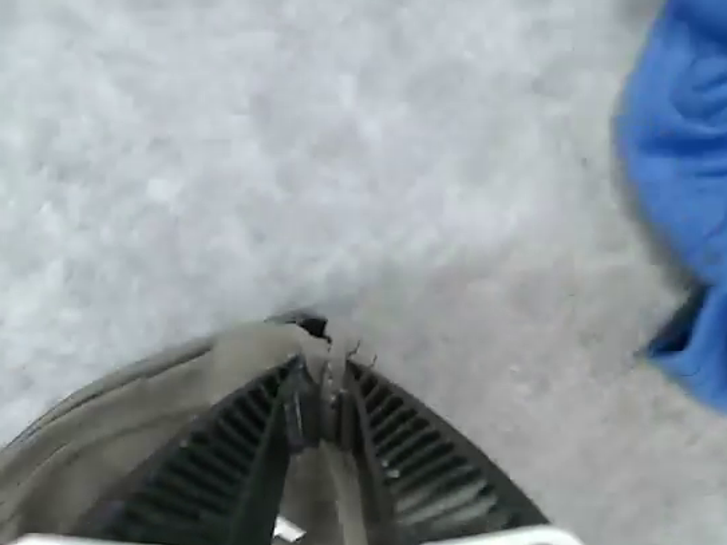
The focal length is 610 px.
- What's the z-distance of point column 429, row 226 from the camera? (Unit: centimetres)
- 17.9 cm.
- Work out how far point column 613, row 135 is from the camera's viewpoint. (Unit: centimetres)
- 16.7 cm.
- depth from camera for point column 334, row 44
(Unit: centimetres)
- 15.5 cm.
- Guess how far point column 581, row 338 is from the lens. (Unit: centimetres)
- 19.8 cm.
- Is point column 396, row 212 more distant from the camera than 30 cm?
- No.
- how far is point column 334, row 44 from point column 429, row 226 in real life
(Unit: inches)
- 2.3 in.
